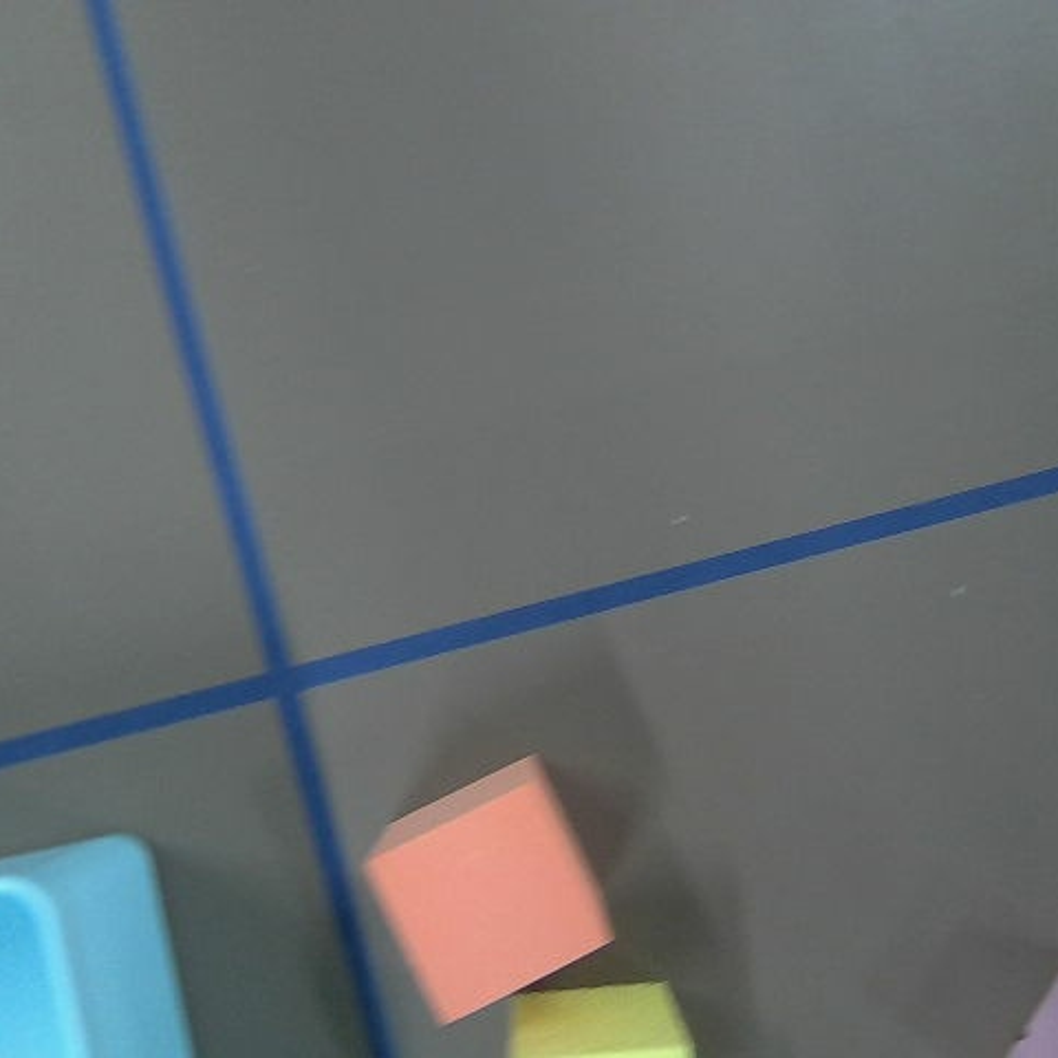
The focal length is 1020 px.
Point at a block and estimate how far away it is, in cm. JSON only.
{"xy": [483, 887], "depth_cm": 33.7}
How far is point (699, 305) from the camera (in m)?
0.411
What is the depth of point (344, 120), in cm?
40.7
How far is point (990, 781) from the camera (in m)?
0.408
